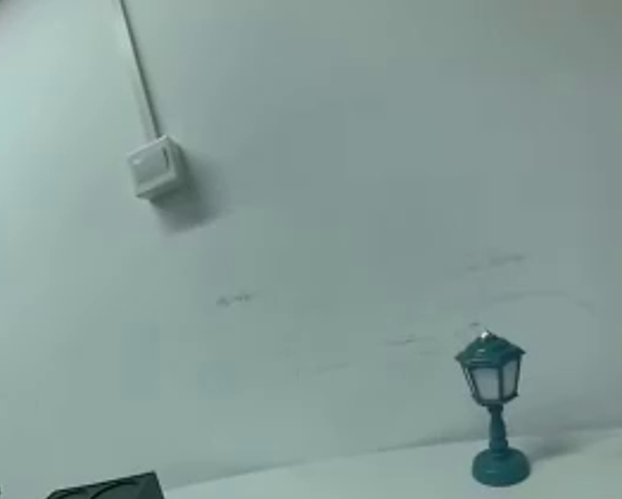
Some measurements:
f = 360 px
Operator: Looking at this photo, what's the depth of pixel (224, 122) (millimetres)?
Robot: Approximately 647 mm.
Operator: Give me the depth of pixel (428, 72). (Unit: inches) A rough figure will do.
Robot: Approximately 24 in.
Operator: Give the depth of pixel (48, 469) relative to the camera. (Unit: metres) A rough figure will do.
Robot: Approximately 0.62 m.
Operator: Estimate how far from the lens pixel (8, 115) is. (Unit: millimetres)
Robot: Approximately 737 mm.
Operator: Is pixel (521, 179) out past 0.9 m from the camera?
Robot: Nope.
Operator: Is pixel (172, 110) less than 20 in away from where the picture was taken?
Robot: Nope.
